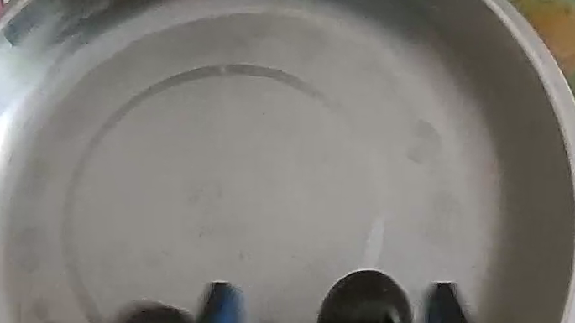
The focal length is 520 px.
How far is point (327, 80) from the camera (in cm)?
18.5
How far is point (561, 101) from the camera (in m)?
0.140
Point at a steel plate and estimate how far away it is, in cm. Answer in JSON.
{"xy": [276, 101], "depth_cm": 18.3}
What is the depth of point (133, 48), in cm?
19.4
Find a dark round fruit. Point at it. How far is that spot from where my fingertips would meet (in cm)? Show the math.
Where the fingertips would meet: pixel (332, 307), depth ~ 12.9 cm
Dark round fruit: pixel (364, 321), depth ~ 13.5 cm
Forward = object depth - fingertip depth = 13.5 - 12.9 = 0.6 cm
Right of the fingertips ~ 0.9 cm
Down from the fingertips ~ 0.6 cm
Distance = sqrt(forward**2 + right**2 + down**2) = sqrt(0.6**2 + 0.9**2 + 0.6**2) = 1.2 cm
